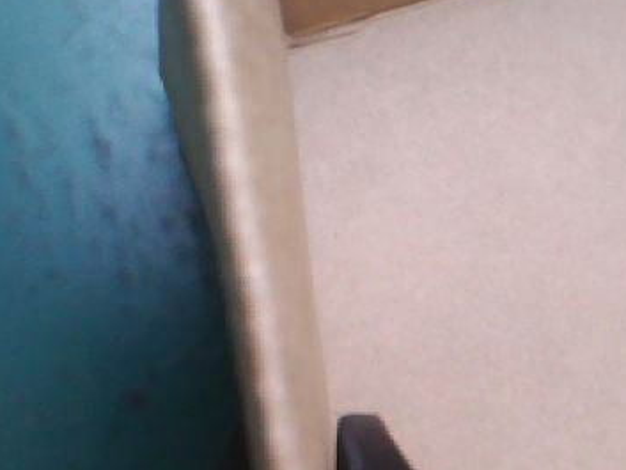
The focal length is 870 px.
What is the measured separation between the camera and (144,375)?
166mm

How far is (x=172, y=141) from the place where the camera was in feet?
0.553

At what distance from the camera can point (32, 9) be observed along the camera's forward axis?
0.166m

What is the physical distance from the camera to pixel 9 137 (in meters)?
0.164

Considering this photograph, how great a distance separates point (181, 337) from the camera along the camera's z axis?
0.167m

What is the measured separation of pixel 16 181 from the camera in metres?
0.164

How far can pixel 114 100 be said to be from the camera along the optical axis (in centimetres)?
16.7

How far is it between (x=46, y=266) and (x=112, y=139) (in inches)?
1.07

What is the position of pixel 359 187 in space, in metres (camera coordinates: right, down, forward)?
(0.009, -0.009, 0.163)

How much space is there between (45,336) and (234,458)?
74mm

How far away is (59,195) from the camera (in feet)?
0.542

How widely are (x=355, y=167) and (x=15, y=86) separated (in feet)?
0.216

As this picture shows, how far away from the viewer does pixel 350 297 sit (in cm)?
16.2

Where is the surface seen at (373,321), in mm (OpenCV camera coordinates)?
(11, 16, 162)

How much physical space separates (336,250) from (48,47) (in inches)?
2.62

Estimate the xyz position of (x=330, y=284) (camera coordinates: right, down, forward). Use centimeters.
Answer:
(0.3, 0.9, 16.2)

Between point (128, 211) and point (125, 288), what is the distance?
15mm
